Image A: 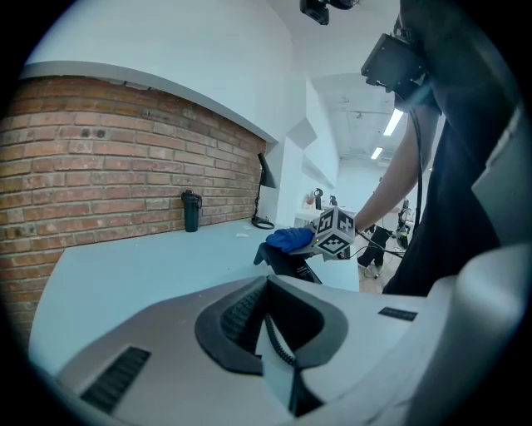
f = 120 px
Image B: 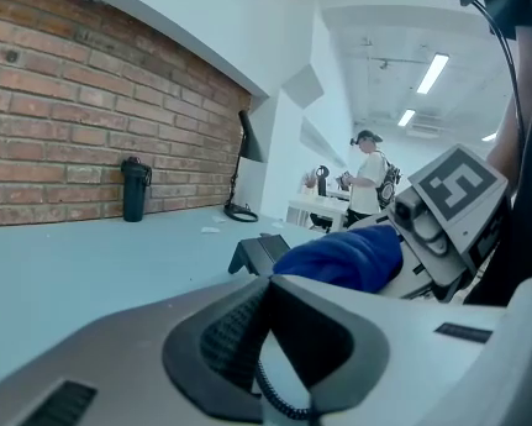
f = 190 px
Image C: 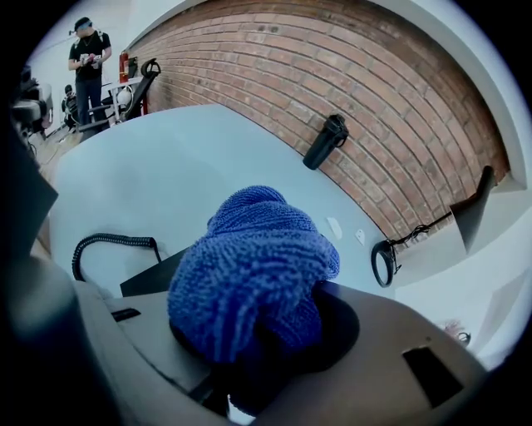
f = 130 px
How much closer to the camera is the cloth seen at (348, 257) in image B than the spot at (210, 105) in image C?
38 centimeters

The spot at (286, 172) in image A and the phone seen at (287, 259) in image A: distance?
84 centimeters

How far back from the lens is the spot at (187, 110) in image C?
41 centimeters

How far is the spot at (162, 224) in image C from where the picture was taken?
18 centimeters

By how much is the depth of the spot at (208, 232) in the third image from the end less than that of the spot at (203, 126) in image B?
13 centimeters

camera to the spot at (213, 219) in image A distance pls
77 centimeters

